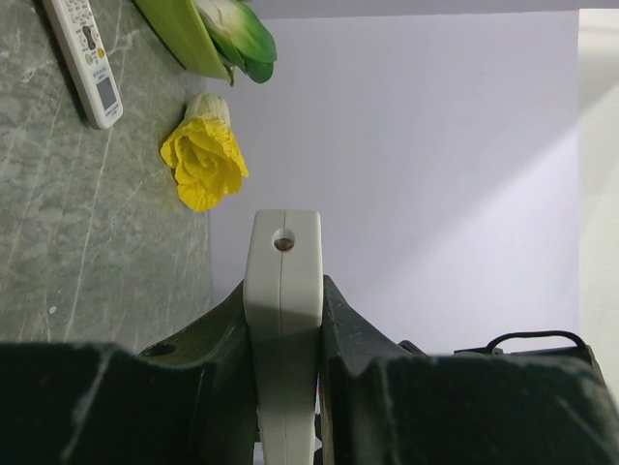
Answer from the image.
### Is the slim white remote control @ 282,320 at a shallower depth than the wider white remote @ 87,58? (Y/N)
Y

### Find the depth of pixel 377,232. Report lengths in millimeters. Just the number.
864

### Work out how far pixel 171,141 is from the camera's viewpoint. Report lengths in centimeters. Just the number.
54.6

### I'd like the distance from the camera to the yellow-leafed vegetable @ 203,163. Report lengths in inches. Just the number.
23.4

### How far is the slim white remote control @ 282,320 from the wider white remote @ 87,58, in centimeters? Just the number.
32.7

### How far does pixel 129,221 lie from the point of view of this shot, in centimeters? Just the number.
42.5

